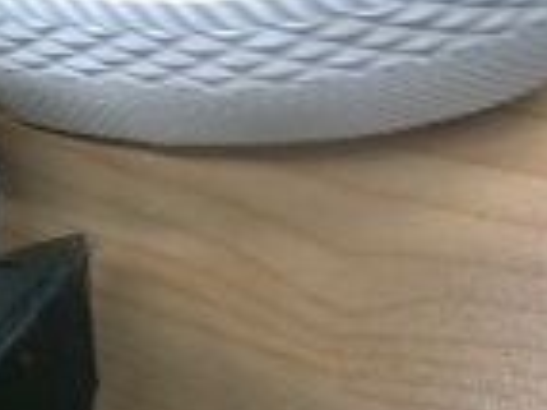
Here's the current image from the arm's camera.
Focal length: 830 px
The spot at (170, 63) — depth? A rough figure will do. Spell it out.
eleven centimetres
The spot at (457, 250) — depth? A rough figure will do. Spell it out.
twelve centimetres
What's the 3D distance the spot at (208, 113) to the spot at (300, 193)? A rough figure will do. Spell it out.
two centimetres
